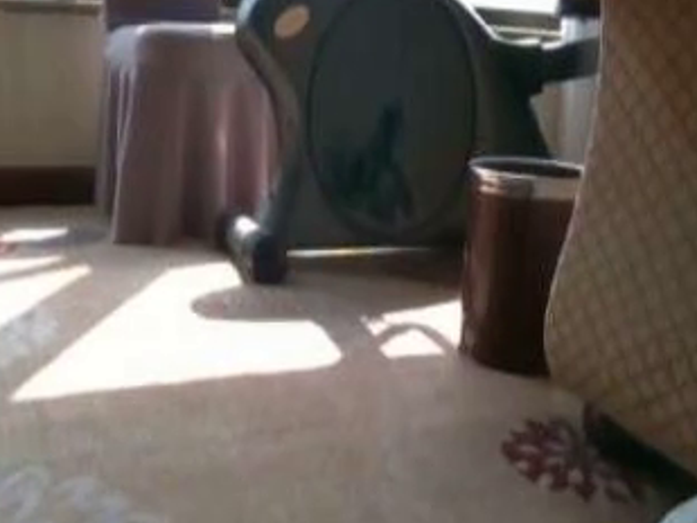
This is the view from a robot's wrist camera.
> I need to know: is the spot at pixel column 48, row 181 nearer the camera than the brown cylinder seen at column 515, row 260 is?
No.
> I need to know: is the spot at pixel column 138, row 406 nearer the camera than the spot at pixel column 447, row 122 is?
Yes.
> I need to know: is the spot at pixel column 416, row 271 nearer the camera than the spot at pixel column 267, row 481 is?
No.
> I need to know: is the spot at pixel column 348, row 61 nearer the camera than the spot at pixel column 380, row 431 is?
No.
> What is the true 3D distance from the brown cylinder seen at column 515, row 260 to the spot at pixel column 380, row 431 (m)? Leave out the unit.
0.36
